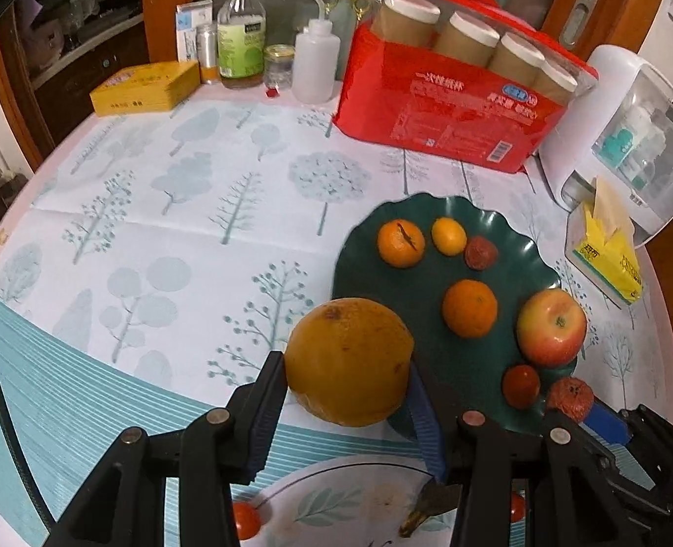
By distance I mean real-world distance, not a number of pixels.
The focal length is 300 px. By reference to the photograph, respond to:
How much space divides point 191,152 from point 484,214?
337 millimetres

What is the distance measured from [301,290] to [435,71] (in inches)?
10.00

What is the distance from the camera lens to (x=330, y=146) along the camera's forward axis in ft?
1.118

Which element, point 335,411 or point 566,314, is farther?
point 566,314

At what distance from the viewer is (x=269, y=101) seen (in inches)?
15.14

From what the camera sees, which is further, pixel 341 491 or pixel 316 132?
pixel 316 132

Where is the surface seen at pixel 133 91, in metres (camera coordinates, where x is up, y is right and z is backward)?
(0.279, -0.309, -0.321)

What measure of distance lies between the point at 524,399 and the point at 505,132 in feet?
1.007

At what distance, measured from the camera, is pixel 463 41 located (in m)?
0.216

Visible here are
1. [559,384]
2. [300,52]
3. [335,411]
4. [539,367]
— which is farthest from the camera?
[300,52]

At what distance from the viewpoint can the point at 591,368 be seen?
23.6 centimetres

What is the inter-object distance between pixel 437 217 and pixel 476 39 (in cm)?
19.6

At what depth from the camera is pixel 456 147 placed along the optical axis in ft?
1.133

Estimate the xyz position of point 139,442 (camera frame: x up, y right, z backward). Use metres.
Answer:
(-0.046, -0.054, -0.060)

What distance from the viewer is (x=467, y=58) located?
23.0cm

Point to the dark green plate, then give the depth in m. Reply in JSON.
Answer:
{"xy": [363, 255], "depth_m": 0.245}

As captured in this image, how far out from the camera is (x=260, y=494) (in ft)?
0.517

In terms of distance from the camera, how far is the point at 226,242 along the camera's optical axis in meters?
0.253
